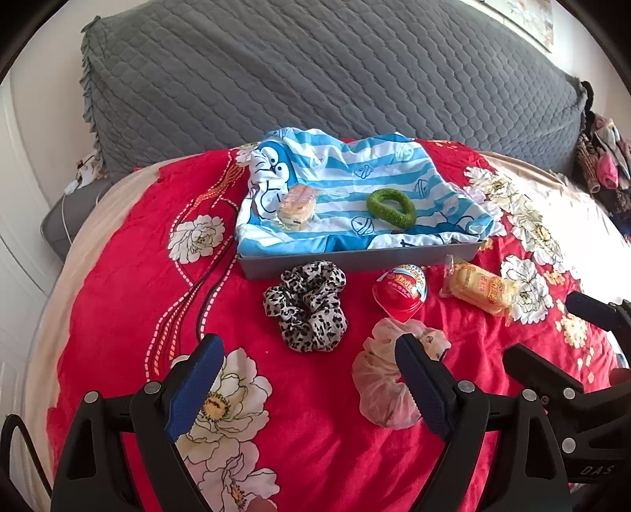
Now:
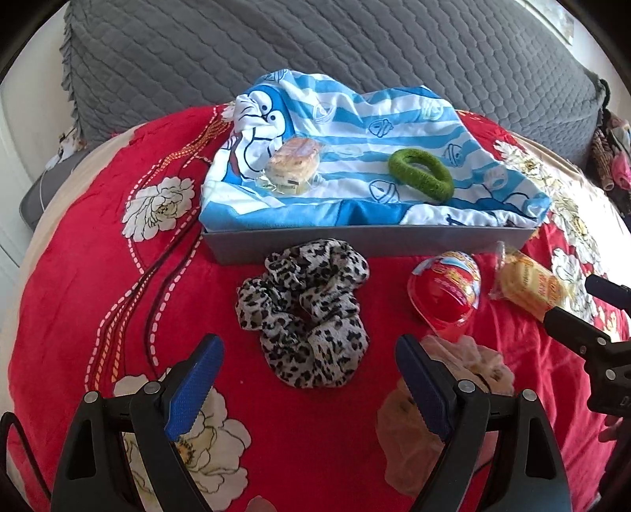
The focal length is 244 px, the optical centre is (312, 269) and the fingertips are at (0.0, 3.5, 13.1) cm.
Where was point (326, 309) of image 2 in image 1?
[319, 303]
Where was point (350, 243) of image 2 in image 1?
[334, 263]
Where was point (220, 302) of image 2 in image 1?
[250, 302]
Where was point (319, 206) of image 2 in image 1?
[314, 240]
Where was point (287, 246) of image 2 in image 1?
[294, 266]
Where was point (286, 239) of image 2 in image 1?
[294, 261]
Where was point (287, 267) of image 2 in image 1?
[295, 278]
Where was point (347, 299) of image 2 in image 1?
[332, 296]
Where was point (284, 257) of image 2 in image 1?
[292, 272]
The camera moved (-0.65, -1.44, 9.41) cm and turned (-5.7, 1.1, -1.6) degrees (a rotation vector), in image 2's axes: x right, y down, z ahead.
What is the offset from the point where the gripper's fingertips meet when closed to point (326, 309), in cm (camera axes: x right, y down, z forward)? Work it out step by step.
Match in image 1: (319, 303)
Lens distortion: small
Without the rotation = (319, 303) rotated by (5.7, -1.1, 1.6) degrees = (314, 279)
Parallax in y = 279 - 309 = -30 px
Pixels from centre = 279 - 269 = 10 px
Depth = (focal length * move down - pixels from centre * move ahead) / parallax = (244 * (-1.44) - 10 * 9.41) / (-30) = (-351.36 - 94.1) / (-30) = -445.46 / (-30) = 14.8 cm
Right of the camera = (x - centre x) * depth / focal length = (326 - 312) * 14.8 / 244 = 0.8 cm
Down from the camera = (y - centre y) * depth / focal length = (309 - 269) * 14.8 / 244 = 2.4 cm
From the fingertips = (right, down, depth) - fingertips = (0.8, 2.4, 14.8) - (0.0, 3.5, 13.1) = (0.8, -1.1, 1.7) cm
Between the fingers? no
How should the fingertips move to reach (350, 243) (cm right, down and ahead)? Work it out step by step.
Match in image 1: (334, 263)
Lens distortion: small
Without the rotation = (334, 263) rotated by (5.7, -1.1, 1.6) degrees = (330, 239)
Parallax in x = 330 - 350 = -20 px
Pixels from centre = 330 - 312 = 18 px
Depth = (focal length * move right - pixels from centre * move ahead) / parallax = (244 * (-0.65) - 18 * 9.41) / (-20) = (-158.6 - 169.38) / (-20) = -327.98 / (-20) = 16.4 cm
Right of the camera = (x - centre x) * depth / focal length = (350 - 312) * 16.4 / 244 = 2.6 cm
Down from the camera = (y - centre y) * depth / focal length = (243 - 269) * 16.4 / 244 = -1.7 cm
From the fingertips = (right, down, depth) - fingertips = (2.6, -1.7, 16.4) - (0.0, 3.5, 13.1) = (2.6, -5.2, 3.3) cm
Between the fingers? no
